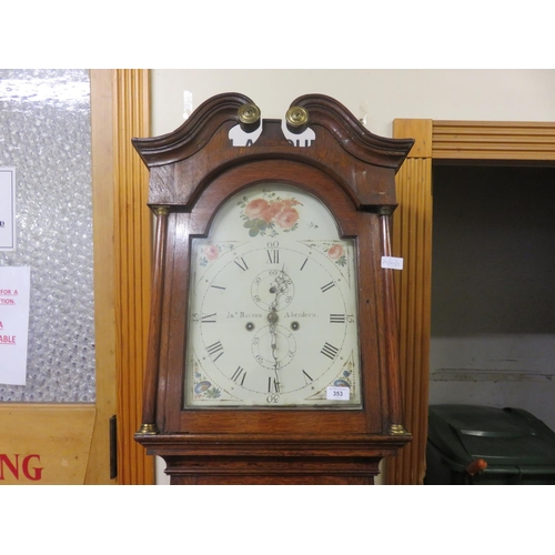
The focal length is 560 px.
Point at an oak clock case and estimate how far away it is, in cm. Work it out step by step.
Pixel: (273, 296)
Edge pixels: (246, 97), (273, 483)
Apparent size = sqrt((273 - 246)^2 + (483 - 97)^2) = 387 px
True size: about 74.1 cm
Depth = focal length * true size / apparent size = 560 * 74.1 / 387 = 107.2 cm
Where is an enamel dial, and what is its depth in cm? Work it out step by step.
Pixel: (273, 308)
Edge pixels: (271, 407), (278, 183)
Apparent size = sqrt((278 - 271)^2 + (407 - 183)^2) = 224 px
True size: about 43.4 cm
Depth = focal length * true size / apparent size = 560 * 43.4 / 224 = 108.5 cm
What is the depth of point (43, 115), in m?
1.340
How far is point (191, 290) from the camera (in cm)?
107.1
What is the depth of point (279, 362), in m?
1.072
